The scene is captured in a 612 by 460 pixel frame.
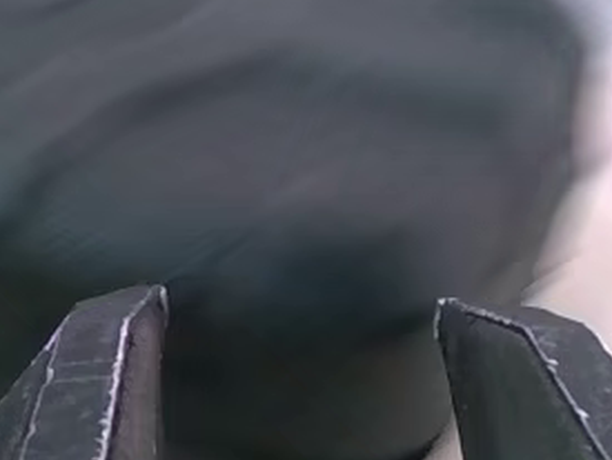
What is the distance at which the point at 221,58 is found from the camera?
15.5 cm

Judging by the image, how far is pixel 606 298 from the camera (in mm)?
196

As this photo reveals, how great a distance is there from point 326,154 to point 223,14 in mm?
51

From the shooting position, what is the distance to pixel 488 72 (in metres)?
0.161

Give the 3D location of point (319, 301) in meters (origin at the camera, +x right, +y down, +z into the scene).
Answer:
(0.002, 0.009, 0.110)

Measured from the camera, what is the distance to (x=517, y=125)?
0.149m

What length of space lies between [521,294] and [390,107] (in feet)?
0.131

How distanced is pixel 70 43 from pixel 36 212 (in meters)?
0.048

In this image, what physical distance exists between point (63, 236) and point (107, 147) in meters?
0.019

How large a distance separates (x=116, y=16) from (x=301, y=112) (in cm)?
4.8

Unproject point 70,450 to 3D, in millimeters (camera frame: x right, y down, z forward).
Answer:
(-18, 17, 65)

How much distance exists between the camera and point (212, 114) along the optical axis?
0.140 m

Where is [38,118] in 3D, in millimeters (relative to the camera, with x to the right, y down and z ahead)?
(-42, -17, 136)

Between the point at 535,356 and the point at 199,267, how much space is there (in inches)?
1.86

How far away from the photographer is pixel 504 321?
0.089 m

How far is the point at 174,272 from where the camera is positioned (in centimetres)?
11.4

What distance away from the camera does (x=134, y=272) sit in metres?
0.115

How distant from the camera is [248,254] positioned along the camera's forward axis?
11.3 centimetres
